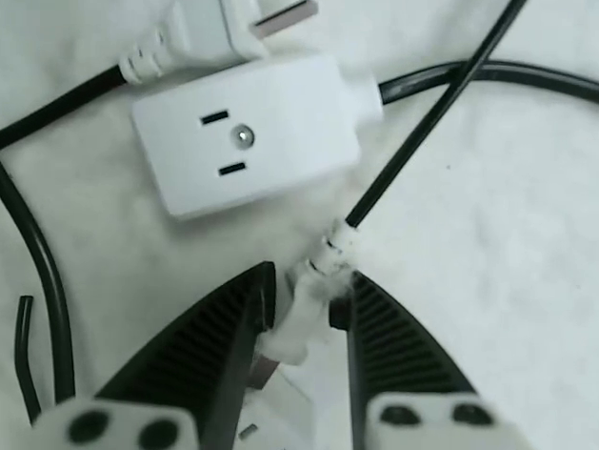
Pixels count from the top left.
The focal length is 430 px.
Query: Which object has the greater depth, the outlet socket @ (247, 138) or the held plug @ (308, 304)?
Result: Probably the held plug.
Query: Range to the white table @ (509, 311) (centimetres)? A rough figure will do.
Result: Maybe 12 centimetres.
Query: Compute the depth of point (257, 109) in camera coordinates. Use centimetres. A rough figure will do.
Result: Around 9 centimetres.
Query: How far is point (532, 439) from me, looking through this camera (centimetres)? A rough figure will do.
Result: It's roughly 13 centimetres from the lens.
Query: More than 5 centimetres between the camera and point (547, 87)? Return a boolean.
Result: True
